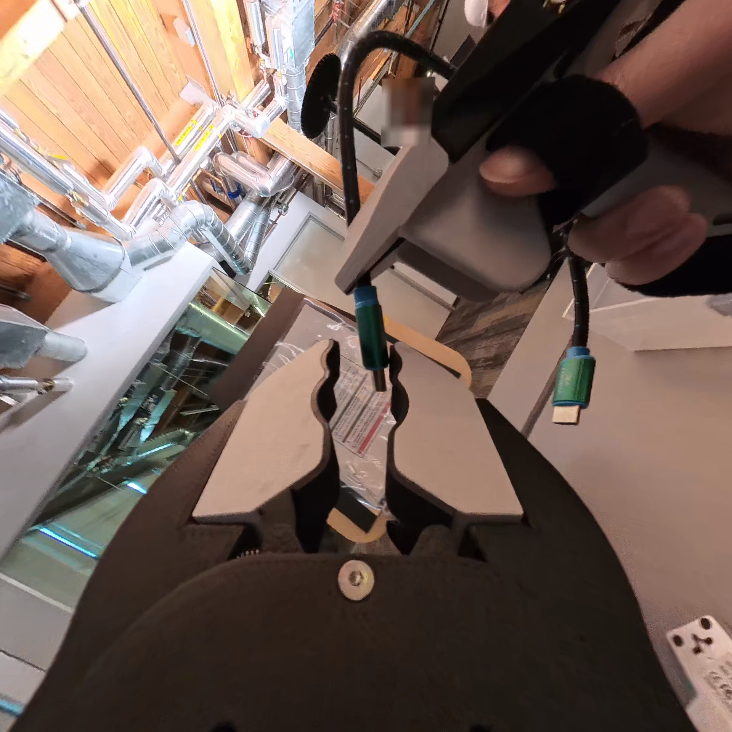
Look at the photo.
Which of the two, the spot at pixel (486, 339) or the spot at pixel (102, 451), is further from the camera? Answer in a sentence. Of the spot at pixel (486, 339) and the spot at pixel (102, 451), the more distant from the viewpoint is the spot at pixel (102, 451).
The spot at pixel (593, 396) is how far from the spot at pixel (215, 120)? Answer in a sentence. The actual distance between the spot at pixel (215, 120) and the spot at pixel (593, 396) is close to 10.8 ft.
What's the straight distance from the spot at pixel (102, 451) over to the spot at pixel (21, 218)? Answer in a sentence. In the real scene, the spot at pixel (102, 451) and the spot at pixel (21, 218) are separated by 8.5 ft, point to point.
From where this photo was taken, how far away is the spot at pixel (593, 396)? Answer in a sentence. The spot at pixel (593, 396) appears at a camera distance of 1.4 ft.
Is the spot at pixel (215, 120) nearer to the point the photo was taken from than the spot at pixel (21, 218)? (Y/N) N.
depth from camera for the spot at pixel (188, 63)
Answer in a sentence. Along the camera's viewing axis, the spot at pixel (188, 63) is 8.3 ft out.
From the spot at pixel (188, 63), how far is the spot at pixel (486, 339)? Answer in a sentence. In the real scene, the spot at pixel (188, 63) and the spot at pixel (486, 339) are separated by 11.2 ft, point to point.
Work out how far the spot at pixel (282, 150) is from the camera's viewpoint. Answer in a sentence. From the viewpoint of this photo, the spot at pixel (282, 150) is 9.4 ft away.
